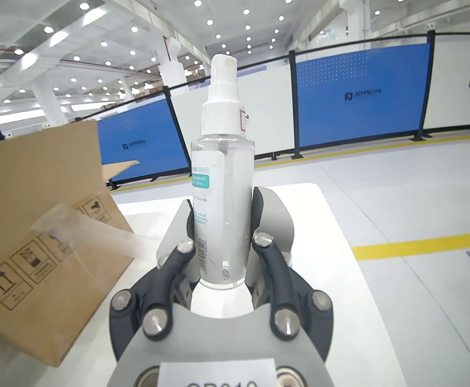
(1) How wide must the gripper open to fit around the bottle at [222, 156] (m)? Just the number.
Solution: 0.035
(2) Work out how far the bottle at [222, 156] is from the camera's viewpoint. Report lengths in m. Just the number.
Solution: 0.093
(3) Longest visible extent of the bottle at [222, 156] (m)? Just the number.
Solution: 0.138
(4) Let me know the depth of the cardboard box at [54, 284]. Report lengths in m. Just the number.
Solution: 0.236
